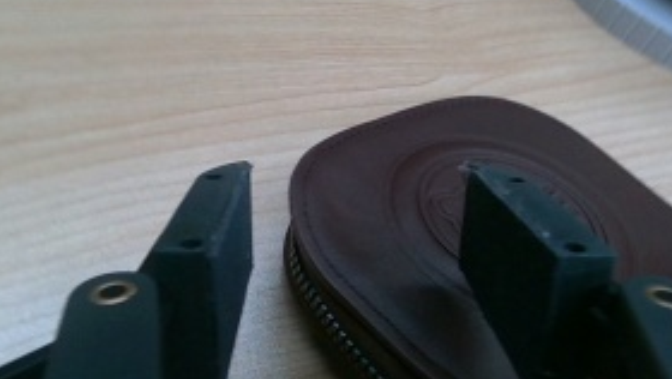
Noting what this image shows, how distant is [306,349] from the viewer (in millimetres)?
137

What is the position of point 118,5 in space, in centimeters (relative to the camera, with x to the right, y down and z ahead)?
(-9.0, -7.6, 20.8)

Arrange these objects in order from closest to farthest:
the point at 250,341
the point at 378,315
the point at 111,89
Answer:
the point at 378,315
the point at 250,341
the point at 111,89

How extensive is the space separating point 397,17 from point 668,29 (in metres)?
0.131

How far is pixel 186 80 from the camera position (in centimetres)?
19.0

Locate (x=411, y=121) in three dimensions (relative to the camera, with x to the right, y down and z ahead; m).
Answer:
(0.022, -0.020, 0.154)

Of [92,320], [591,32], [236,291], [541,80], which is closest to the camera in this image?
[92,320]

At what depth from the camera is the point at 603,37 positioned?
26.7 centimetres

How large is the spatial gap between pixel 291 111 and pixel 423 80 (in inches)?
2.41

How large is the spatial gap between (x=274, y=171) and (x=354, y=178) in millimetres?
47

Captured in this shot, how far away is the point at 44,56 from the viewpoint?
18.2 cm

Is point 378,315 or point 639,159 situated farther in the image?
point 639,159

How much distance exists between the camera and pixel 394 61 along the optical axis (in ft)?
0.724

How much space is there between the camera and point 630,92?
24.1cm

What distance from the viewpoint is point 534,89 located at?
8.97 inches

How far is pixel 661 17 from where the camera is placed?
10.25 inches

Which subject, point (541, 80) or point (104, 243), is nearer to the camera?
point (104, 243)

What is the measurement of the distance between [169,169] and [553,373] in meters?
0.125

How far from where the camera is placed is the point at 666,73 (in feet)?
0.841

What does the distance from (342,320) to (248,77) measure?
11.4cm

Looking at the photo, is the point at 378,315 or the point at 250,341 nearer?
the point at 378,315

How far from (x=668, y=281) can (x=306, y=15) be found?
191 mm

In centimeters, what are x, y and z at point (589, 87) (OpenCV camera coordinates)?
(11.3, -4.6, 23.7)
